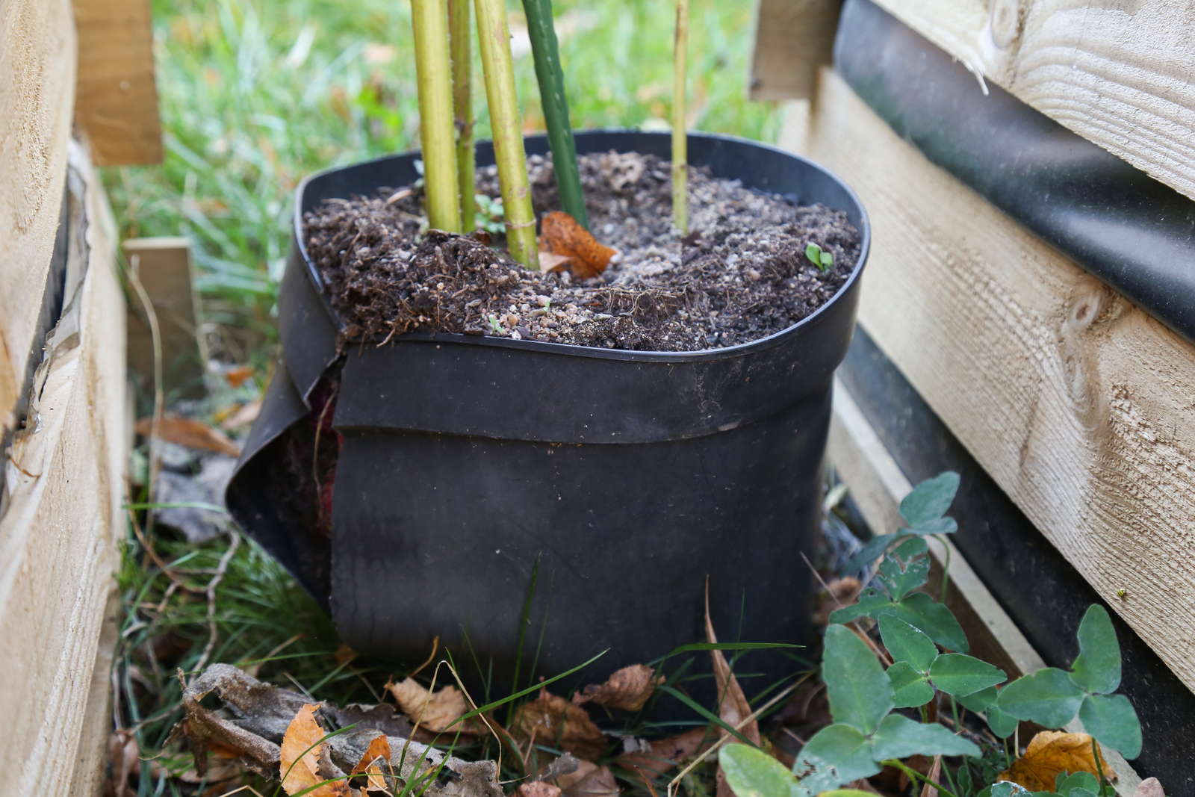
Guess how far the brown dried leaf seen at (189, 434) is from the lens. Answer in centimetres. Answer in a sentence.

The depth is 100.2 cm.

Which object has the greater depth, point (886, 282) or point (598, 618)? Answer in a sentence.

Point (886, 282) lies farther out.

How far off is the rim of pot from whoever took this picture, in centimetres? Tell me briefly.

Around 64.6 cm.

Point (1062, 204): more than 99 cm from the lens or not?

No.

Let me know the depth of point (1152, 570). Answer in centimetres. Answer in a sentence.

The depth is 65.4 cm.

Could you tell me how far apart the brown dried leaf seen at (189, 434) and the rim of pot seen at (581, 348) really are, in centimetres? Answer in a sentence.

I'd say 44.0 cm.

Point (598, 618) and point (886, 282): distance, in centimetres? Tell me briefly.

Somewhere around 30.9 cm.

